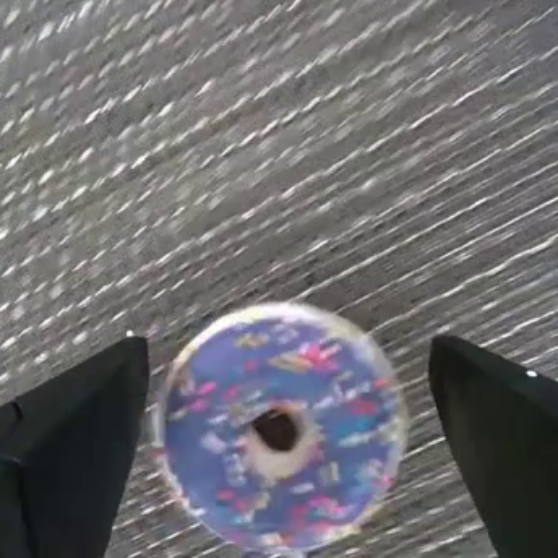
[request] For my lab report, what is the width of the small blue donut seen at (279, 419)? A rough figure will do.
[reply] I'd put it at 5 cm.
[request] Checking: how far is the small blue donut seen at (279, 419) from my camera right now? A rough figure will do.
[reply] 10 cm.
